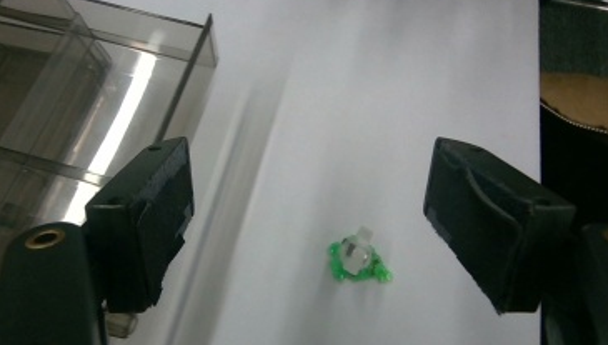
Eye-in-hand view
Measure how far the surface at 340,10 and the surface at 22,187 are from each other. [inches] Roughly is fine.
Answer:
8 inches
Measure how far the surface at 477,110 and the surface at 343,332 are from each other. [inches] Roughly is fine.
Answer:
5 inches
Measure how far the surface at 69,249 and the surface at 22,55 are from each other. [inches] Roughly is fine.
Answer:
5 inches
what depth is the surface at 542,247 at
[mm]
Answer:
70 millimetres
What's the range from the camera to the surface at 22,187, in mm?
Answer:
168 millimetres
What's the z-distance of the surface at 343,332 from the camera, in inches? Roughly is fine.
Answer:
6 inches
